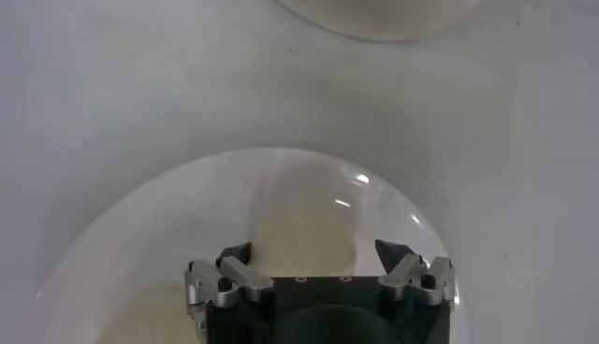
For this image, determine the depth of the surface at (239, 134). [millimetres] Use a full sentence.
=> From the viewpoint of this photo, the surface at (239, 134) is 234 millimetres away.
How much farther than the surface at (63, 199) is the surface at (517, 39) from the camera in millimetres? Use a full sentence.
=> Measured from the camera, the surface at (517, 39) sits behind the surface at (63, 199) by 88 millimetres.
Depth of the surface at (41, 185) from the viewer in millimetres? Use a full sentence.
=> Relative to the camera, the surface at (41, 185) sits at a depth of 203 millimetres.
what's the gap in depth from the surface at (125, 322) to the surface at (481, 115)
[millimetres] Use a full sentence.
=> The additional distance from the camera to the surface at (481, 115), beyond the surface at (125, 322), is 79 millimetres.
